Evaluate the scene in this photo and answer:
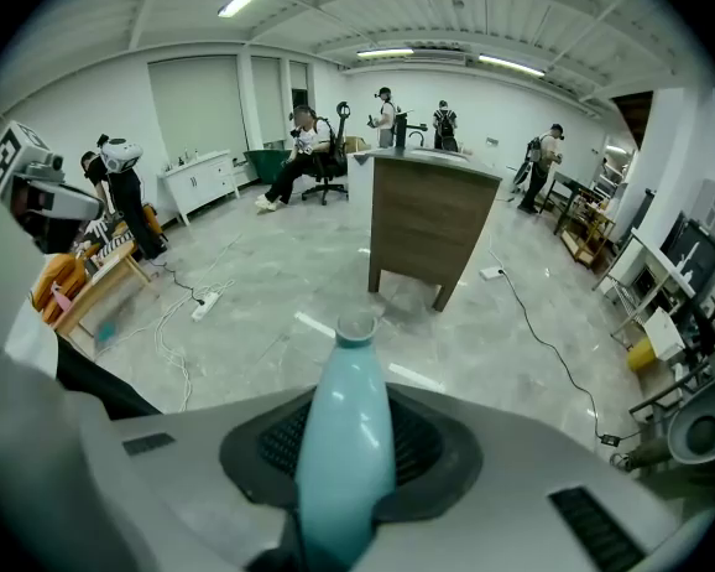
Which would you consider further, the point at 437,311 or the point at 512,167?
the point at 512,167

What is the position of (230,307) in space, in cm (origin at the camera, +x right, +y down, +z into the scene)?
(-80.8, 13.3, 105.2)

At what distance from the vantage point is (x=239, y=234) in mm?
1723

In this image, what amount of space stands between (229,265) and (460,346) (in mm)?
1729

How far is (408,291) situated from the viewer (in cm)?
114.5

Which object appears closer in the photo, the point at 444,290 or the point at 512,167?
the point at 444,290

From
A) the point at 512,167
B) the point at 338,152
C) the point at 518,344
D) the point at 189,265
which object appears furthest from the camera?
the point at 512,167

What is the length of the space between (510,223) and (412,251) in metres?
2.168

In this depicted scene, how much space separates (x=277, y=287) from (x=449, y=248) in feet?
3.376

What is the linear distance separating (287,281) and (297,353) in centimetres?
53.9

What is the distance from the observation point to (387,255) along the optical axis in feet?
2.977

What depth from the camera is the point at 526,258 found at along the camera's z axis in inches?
57.17

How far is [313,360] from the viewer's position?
0.833 metres

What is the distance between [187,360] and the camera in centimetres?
77.7

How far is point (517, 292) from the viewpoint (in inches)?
44.47

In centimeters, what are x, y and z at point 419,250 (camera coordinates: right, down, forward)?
(28.4, -16.1, 82.3)

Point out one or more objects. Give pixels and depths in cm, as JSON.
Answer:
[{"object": "wooden desk", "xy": [431, 232], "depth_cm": 74.2}]

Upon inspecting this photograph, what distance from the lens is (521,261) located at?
4.603 feet
